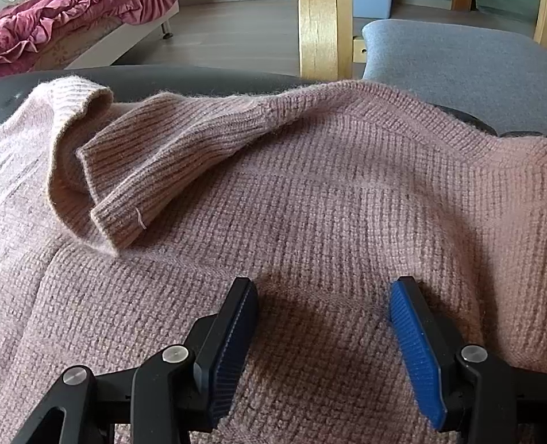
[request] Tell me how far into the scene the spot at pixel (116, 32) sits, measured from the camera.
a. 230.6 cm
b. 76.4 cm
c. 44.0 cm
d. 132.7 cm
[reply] d.
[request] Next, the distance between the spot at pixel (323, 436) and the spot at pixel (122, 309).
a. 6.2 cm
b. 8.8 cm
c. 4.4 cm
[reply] b.
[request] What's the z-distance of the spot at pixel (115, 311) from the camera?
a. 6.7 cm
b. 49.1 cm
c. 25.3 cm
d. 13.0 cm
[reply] d.
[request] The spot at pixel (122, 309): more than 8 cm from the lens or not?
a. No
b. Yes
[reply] b.
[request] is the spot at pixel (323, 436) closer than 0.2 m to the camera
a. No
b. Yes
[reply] b.
